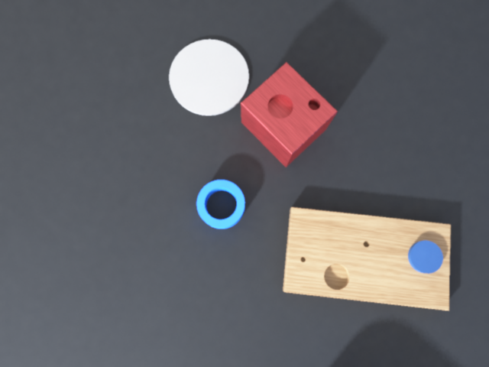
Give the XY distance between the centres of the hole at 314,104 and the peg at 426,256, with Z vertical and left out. 17.7 cm
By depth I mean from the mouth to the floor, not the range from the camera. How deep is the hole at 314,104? 1.4 cm
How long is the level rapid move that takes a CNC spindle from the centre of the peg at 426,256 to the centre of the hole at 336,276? 8.7 cm
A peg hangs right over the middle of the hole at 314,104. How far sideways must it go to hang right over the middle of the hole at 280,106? 3.2 cm
